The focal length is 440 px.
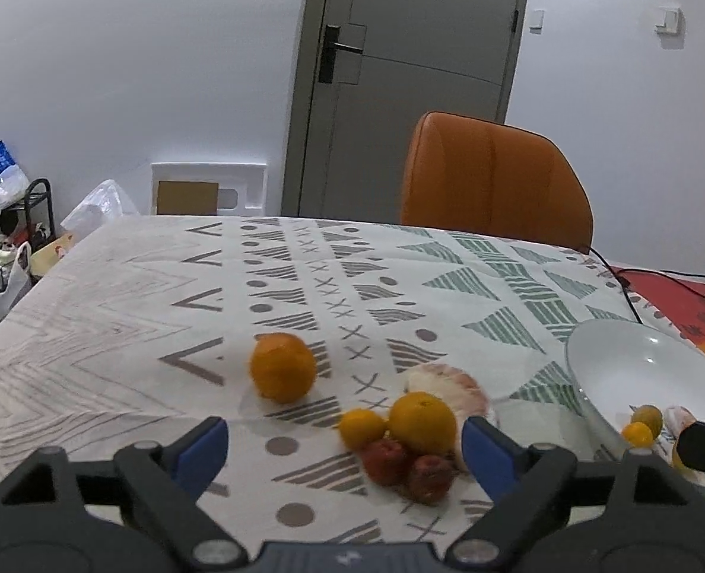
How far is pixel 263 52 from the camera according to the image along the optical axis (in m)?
1.463

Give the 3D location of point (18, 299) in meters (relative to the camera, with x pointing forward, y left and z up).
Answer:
(1.263, 1.209, -0.022)

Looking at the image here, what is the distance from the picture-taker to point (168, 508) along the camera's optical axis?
0.217ft

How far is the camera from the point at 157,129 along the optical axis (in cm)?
150.9

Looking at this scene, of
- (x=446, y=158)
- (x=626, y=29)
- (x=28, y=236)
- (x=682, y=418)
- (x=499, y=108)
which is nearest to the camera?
(x=682, y=418)

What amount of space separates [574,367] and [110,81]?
1761 millimetres

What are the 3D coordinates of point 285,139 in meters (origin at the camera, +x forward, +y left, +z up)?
(1.629, 0.257, 0.570)

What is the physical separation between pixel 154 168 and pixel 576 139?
153.2cm

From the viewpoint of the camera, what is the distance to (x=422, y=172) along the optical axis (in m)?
0.755

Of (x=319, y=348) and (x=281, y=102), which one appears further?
(x=281, y=102)

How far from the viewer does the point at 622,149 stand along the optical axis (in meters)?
1.090

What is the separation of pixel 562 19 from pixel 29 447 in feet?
5.977

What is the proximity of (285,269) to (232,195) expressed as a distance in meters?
1.345

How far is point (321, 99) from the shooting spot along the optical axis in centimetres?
158.6

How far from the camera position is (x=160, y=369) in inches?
10.25

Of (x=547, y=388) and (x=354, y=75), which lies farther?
(x=354, y=75)

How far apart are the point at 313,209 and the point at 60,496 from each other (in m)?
1.749

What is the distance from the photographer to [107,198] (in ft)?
4.603

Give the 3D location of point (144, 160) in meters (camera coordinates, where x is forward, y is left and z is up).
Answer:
(1.547, 0.809, 0.506)

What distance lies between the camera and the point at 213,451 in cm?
11.9

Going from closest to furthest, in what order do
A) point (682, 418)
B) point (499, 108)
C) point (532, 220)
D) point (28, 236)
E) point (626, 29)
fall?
1. point (682, 418)
2. point (532, 220)
3. point (626, 29)
4. point (28, 236)
5. point (499, 108)

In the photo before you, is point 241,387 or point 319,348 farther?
point 319,348

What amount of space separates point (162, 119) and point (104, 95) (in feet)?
0.895
